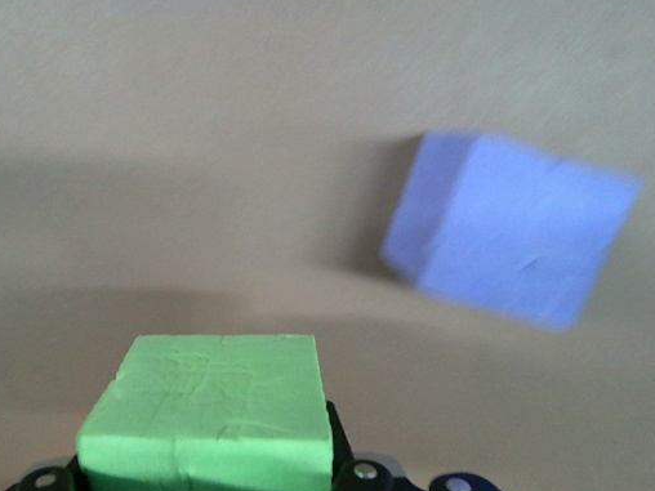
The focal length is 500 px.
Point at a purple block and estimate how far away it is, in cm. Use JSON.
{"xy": [511, 244], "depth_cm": 17.6}
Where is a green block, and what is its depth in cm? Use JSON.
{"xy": [208, 437], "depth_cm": 10.7}
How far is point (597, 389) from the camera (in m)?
0.246
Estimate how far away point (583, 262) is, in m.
0.178
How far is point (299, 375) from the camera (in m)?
0.135
